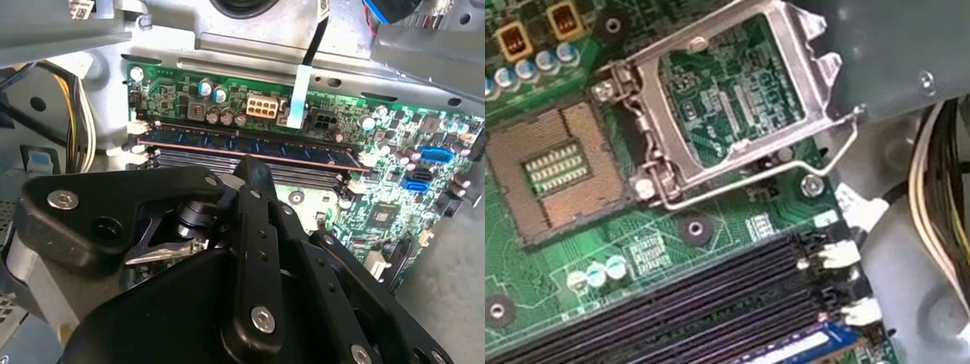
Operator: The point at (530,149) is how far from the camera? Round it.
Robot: Measured from the camera, the point at (530,149) is 20 cm away.
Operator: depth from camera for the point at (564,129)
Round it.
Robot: The camera depth at the point at (564,129) is 21 cm.
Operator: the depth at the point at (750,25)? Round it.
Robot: The point at (750,25) sits 22 cm from the camera.
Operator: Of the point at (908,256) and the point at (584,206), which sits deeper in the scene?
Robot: In terms of distance to the camera, between the point at (908,256) and the point at (584,206) the larger belongs to the point at (908,256).
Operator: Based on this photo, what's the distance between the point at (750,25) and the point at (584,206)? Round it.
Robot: A string stretched from the point at (750,25) to the point at (584,206) would measure 8 cm.
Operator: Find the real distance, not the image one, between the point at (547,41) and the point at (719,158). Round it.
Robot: The 3D distance between the point at (547,41) and the point at (719,158) comes to 7 cm.
